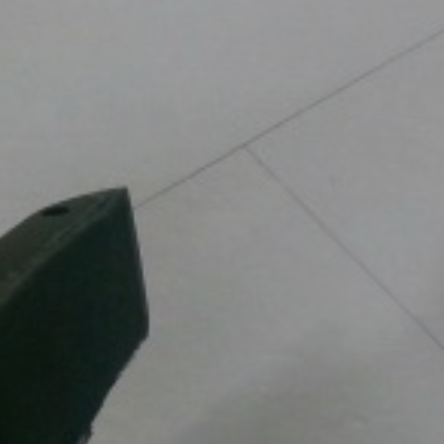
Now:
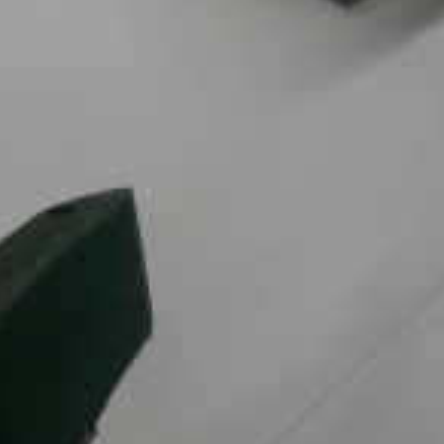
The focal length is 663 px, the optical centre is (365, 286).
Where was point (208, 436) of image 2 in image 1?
[295, 72]
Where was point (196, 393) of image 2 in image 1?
[285, 41]
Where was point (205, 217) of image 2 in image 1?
out of view
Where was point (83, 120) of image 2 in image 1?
out of view
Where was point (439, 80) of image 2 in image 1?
out of view
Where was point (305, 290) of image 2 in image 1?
out of view
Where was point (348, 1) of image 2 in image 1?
out of view
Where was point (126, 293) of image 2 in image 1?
on the gripper
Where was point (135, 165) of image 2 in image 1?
out of view
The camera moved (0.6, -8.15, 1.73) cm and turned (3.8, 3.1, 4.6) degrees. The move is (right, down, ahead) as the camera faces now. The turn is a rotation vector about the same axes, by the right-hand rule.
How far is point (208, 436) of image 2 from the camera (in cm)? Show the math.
In image 1: (295, 72)
Lens distortion: small
With the camera's turn undone = (295, 72) rotated by (-3.8, -3.1, -4.6) degrees = (245, 126)
Shift in y = 126 - 436 = -310 px
Pixels from centre = 126 - 286 = -160 px
Depth = (focal length * move down - pixels from centre * move ahead) / shift = (663 * (-8.15) - (-160) * 1.73) / (-310) = (-5403.45 - (-276.8)) / (-310) = -5126.65 / (-310) = 16.5 cm
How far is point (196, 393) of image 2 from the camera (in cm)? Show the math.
In image 1: (285, 41)
Lens distortion: small
With the camera's turn undone = (285, 41) rotated by (-3.8, -3.1, -4.6) degrees = (233, 96)
Shift in y = 96 - 393 = -297 px
Pixels from centre = 96 - 286 = -190 px
Depth = (focal length * move down - pixels from centre * move ahead) / shift = (663 * (-8.15) - (-190) * 1.73) / (-297) = (-5403.45 - (-328.7)) / (-297) = -5074.75 / (-297) = 17.1 cm
